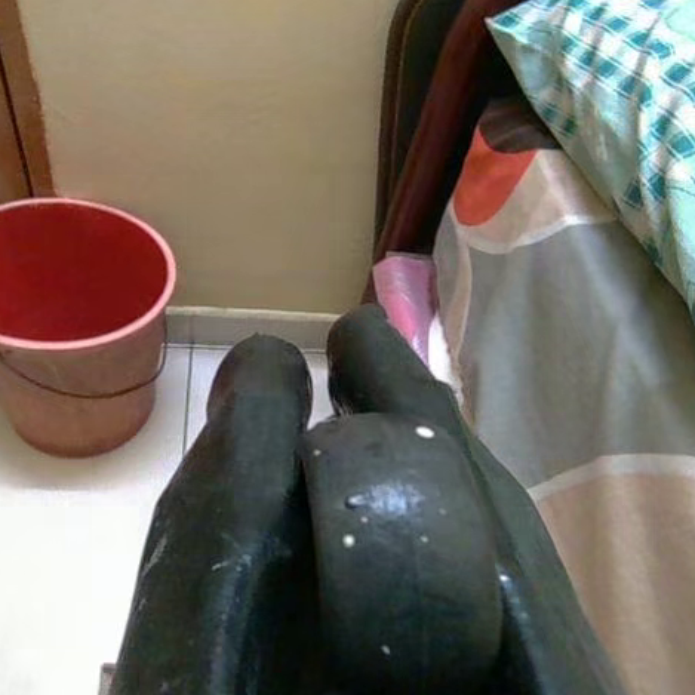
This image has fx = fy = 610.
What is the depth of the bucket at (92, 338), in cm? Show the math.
Actual size ~ 34.6 cm
Edges: (1, 206), (147, 418)
Size in pixels = sqrt((147 - 1)**2 + (418 - 206)**2) = 257 px
Depth = focal length * actual size / size in pixels = 610 * 34.6 / 257 = 82.1 cm
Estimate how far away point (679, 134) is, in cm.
36.7
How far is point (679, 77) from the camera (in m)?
0.386
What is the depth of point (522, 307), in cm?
48.8
